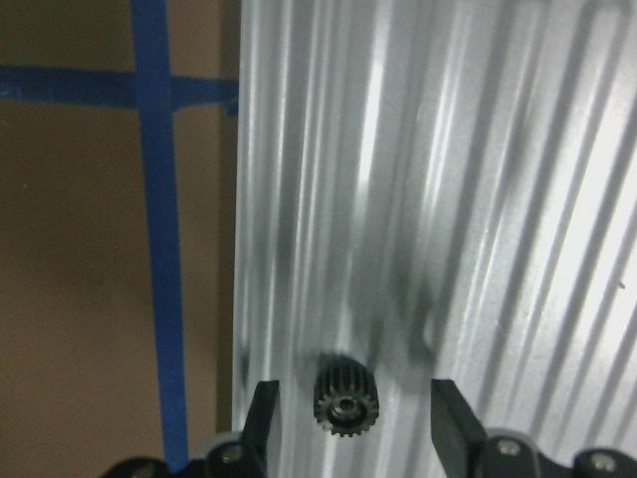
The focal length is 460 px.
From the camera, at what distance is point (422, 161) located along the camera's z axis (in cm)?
13.2

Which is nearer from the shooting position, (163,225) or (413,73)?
(413,73)

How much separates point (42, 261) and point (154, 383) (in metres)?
0.057

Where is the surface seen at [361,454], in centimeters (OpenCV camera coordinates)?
(1.4, 8.2, 17.2)

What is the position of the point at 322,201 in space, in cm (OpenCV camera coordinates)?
(0.0, -1.0, 13.8)

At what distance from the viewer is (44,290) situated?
15.5cm

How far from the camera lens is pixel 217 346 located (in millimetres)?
159

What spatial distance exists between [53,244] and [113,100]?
53mm

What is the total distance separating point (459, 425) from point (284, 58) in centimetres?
10.9

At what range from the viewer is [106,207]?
14.3 cm

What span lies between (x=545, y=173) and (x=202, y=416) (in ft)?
0.470

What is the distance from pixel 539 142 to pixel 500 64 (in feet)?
0.081

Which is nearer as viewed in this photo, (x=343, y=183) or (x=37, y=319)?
(x=343, y=183)

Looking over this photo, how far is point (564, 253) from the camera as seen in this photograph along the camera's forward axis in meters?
0.139

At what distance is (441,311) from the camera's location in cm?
14.8

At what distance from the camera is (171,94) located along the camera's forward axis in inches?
5.12

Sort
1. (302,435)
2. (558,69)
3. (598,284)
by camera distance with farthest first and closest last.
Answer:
(302,435)
(598,284)
(558,69)

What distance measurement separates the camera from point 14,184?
0.467 ft

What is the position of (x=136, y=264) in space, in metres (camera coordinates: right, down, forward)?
(-0.061, 0.009, 0.150)

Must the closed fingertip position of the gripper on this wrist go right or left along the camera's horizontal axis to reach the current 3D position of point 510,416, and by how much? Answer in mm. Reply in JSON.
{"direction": "right", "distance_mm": 54}

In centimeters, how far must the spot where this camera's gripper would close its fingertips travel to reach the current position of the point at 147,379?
7.5

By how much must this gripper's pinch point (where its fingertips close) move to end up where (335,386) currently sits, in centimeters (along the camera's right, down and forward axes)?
(-0.7, -1.1, -1.1)

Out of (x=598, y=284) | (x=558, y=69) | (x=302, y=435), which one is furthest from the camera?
(x=302, y=435)

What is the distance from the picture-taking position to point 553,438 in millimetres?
164

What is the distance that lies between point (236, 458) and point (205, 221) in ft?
0.226

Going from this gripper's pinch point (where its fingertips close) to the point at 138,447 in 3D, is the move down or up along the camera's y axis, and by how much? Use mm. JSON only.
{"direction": "down", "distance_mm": 22}

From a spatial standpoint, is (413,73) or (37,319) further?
(37,319)
